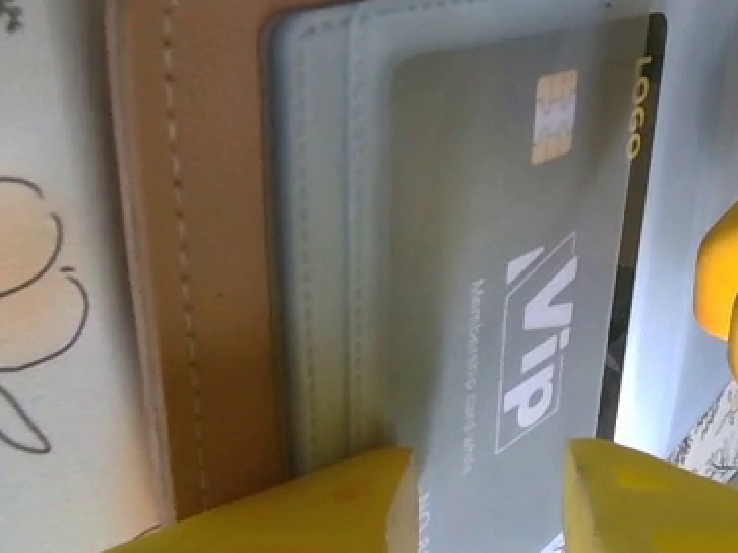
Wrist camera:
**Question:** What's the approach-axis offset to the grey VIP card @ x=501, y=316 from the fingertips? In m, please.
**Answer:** It's 0.017 metres.

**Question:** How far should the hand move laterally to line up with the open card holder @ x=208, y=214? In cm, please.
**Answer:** Something like 2.5 centimetres to the left.

